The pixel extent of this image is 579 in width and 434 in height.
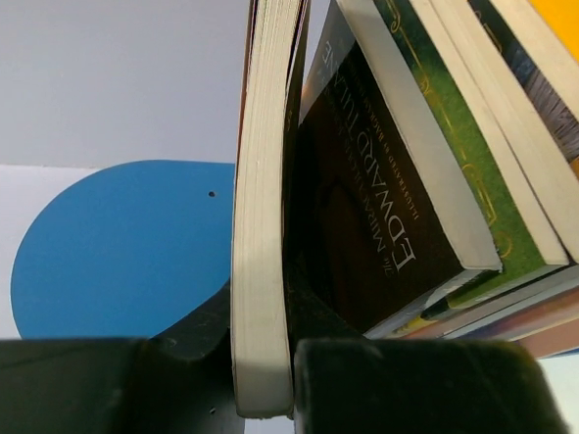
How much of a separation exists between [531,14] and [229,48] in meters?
0.347

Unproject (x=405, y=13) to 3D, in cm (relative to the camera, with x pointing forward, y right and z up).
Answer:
(14.9, 4.5, 7.9)

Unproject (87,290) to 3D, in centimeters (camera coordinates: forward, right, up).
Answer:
(26.0, -13.9, -5.1)

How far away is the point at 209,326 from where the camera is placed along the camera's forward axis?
0.265 feet

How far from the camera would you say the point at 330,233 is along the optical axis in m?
0.171

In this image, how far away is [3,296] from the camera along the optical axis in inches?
19.74

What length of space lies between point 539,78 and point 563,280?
3.24 inches

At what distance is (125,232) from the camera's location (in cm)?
28.8

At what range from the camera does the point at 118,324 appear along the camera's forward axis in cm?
25.6

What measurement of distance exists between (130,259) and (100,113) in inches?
12.90

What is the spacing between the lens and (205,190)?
32.5 cm

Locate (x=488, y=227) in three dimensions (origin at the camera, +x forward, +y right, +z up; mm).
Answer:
(112, 58, -3)

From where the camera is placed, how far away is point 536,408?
31 millimetres

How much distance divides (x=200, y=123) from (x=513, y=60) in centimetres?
46.2

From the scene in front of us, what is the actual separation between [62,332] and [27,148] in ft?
1.457

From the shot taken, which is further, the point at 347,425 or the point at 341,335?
the point at 341,335

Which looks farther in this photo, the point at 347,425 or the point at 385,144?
the point at 385,144

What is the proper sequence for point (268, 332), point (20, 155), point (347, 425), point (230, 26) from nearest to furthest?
point (347, 425) < point (268, 332) < point (230, 26) < point (20, 155)

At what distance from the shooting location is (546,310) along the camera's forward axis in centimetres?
14.8

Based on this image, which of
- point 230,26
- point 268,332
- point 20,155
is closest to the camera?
point 268,332

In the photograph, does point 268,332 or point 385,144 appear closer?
point 268,332

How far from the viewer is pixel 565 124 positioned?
5.54 inches
